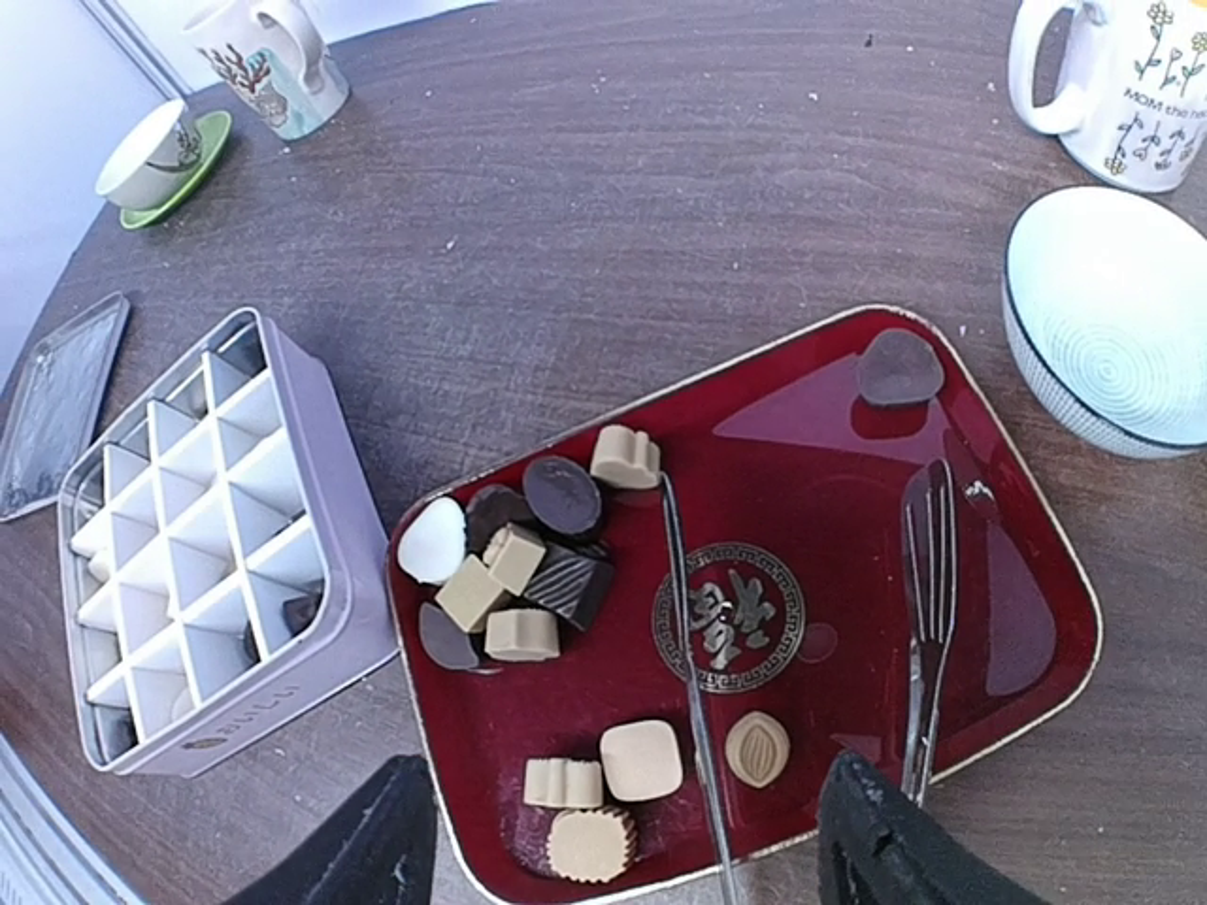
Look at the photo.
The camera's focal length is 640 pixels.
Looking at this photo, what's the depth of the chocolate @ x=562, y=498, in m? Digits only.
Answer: 0.237
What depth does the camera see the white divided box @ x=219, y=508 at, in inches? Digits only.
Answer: 9.9
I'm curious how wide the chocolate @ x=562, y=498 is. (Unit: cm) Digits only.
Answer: 2.8
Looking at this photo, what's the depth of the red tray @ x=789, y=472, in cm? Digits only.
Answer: 23.6
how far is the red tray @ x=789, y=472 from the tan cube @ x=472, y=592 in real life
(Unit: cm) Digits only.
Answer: 12.7
